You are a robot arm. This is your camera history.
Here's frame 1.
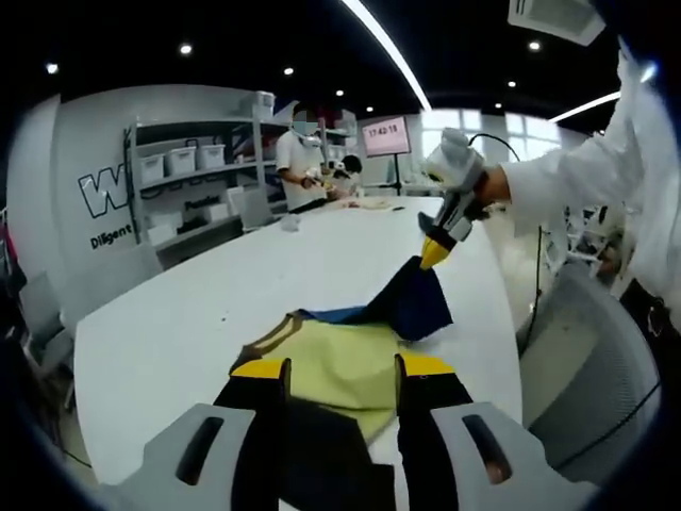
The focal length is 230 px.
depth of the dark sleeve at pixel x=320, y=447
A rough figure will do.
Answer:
7 inches
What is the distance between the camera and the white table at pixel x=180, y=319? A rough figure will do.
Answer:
17 inches
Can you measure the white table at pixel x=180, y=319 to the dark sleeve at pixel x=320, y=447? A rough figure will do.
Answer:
19 inches
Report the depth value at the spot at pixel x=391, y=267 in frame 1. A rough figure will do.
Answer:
25 inches
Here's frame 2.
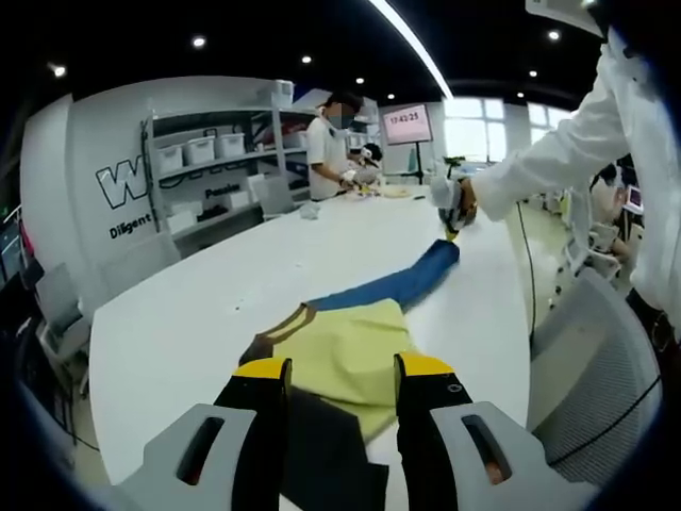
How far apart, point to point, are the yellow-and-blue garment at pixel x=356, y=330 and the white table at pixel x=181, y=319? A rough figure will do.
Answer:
17 inches
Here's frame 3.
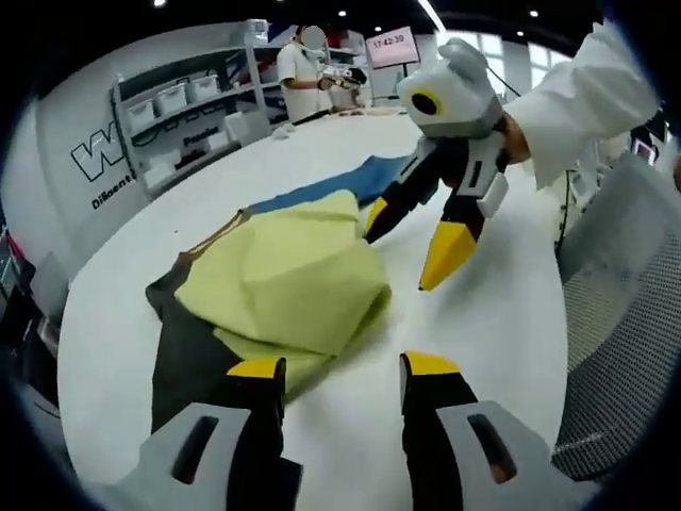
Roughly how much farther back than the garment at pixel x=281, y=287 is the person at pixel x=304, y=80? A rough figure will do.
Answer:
40 inches
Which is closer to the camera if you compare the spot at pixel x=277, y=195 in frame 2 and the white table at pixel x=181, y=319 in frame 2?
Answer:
the white table at pixel x=181, y=319 in frame 2
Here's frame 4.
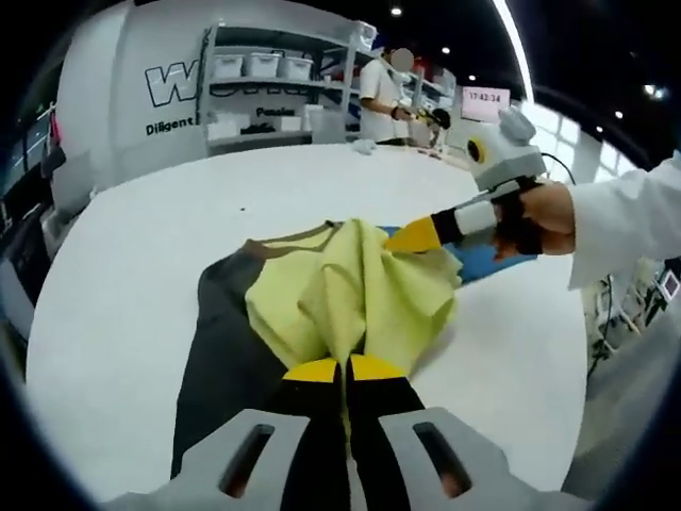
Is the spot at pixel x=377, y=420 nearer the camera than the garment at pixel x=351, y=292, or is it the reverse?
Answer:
the spot at pixel x=377, y=420
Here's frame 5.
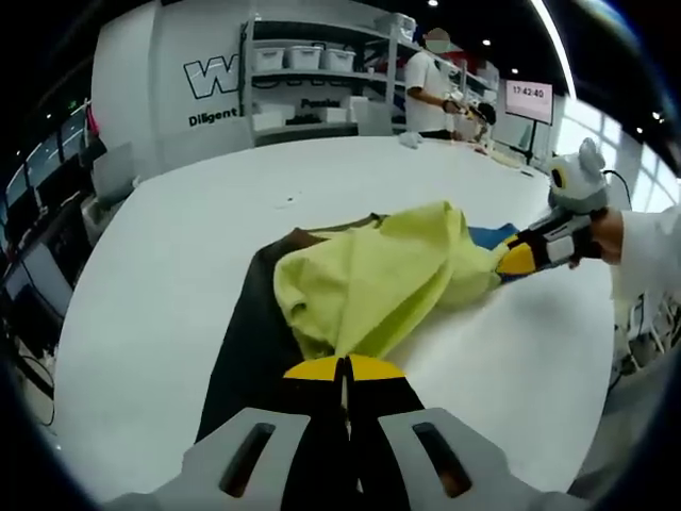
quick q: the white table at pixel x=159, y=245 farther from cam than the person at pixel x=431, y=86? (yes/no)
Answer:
no
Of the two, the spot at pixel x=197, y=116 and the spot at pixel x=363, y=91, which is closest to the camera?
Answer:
the spot at pixel x=197, y=116
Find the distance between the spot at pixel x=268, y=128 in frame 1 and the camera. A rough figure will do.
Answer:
104 inches
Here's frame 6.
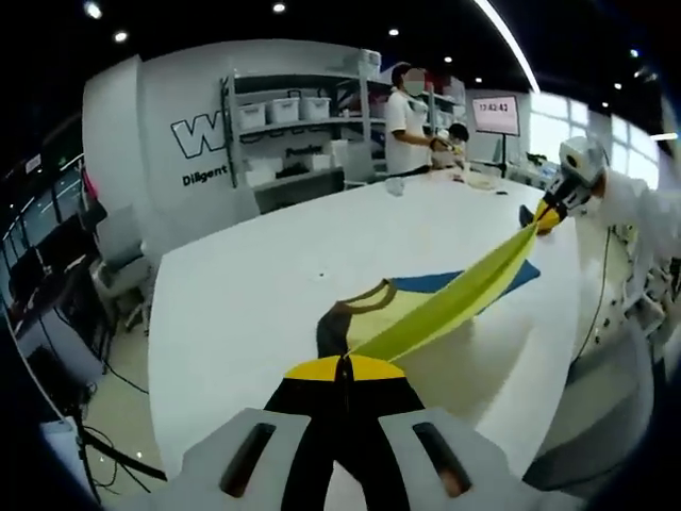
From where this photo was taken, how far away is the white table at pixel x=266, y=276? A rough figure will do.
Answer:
22 inches
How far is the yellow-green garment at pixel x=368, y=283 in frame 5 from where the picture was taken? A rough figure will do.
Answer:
6 inches
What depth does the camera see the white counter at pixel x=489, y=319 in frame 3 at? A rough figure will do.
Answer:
5 inches
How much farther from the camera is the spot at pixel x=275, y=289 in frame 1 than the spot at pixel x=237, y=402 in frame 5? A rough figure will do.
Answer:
17 inches
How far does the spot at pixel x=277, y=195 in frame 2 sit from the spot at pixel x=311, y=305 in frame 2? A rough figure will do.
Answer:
82 inches
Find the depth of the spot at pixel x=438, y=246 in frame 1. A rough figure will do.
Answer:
11 inches
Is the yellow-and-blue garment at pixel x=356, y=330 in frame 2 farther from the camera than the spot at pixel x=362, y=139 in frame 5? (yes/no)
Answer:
no
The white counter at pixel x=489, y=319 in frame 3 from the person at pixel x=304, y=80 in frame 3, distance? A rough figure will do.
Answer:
64 inches
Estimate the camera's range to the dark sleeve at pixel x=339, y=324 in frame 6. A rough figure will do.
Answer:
16 inches
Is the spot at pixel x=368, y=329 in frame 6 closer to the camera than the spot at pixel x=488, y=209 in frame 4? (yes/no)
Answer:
no
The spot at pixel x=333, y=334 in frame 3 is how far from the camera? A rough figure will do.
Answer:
5 inches
